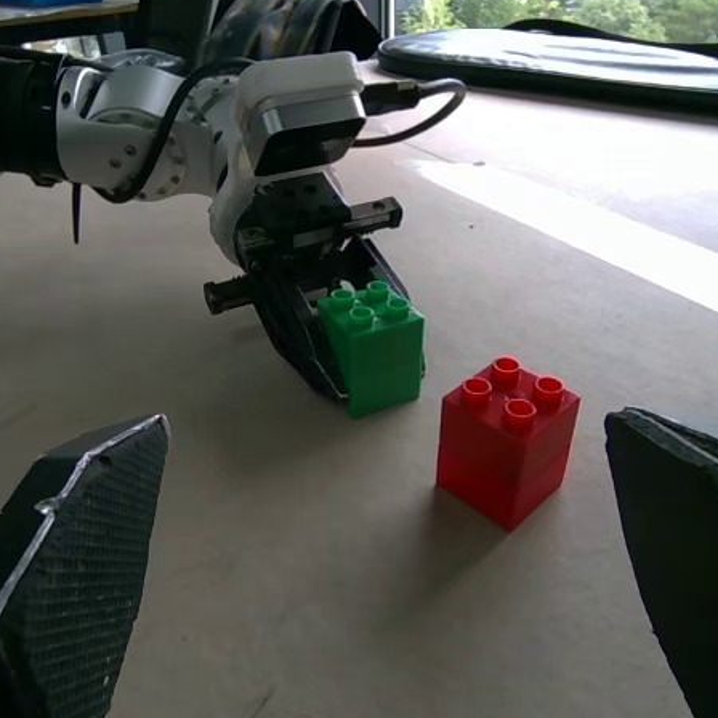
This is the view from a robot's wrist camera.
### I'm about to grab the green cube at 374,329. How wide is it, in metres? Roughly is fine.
About 0.03 metres

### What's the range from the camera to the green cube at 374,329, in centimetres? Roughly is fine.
About 23 centimetres

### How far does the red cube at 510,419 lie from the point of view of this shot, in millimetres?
About 183 millimetres

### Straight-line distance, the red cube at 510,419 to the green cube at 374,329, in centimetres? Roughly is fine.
About 7 centimetres

